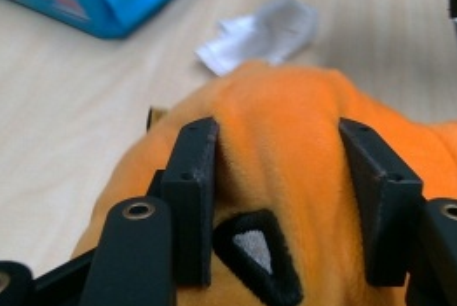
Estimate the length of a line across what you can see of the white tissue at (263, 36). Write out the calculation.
True size ~ 8.6 cm
Endpoints: (204, 61), (316, 15)
Size in the image = sqrt((316 - 204)**2 + (61 - 15)**2) = 121 px
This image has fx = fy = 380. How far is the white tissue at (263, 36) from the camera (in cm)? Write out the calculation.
Distance from the camera = focal length * true size / size in the image = 380 * 8.6 / 121 = 27.0 cm
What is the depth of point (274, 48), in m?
0.265
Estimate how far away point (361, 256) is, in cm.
8.4
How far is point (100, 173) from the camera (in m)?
0.208
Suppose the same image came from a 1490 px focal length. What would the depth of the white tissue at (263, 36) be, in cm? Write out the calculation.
Distance from the camera = focal length * true size / size in the image = 1490 * 8.6 / 121 = 105.9 cm
